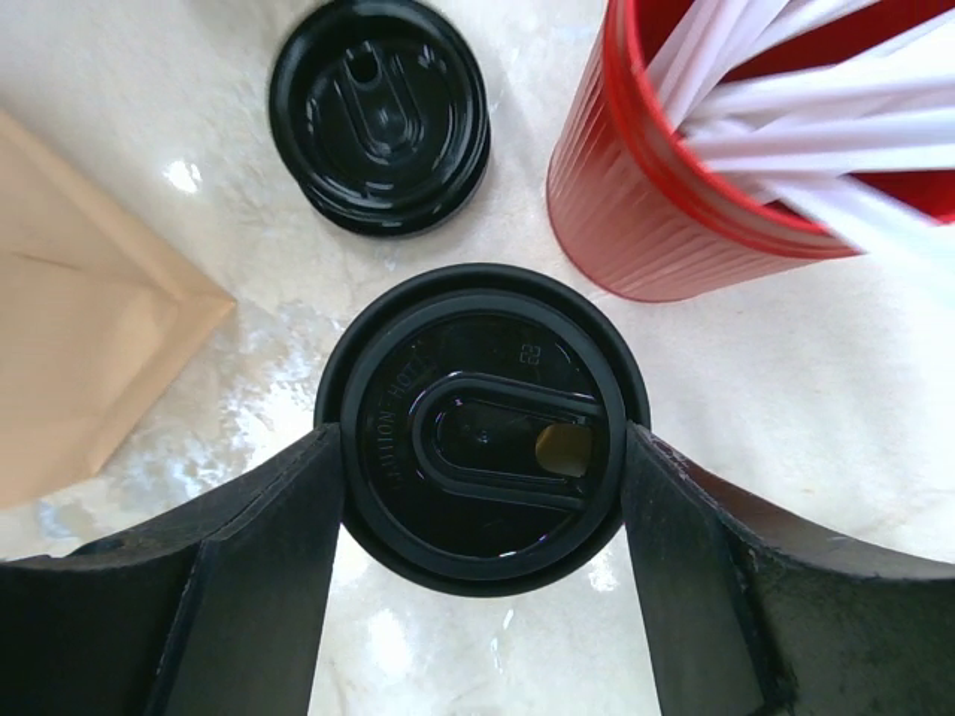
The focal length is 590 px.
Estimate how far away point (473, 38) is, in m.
0.279
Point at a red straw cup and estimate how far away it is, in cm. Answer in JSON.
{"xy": [654, 227], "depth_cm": 17.2}
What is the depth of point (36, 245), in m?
0.277
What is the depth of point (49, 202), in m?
0.277
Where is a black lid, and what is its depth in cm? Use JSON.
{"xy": [376, 93], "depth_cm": 25.1}
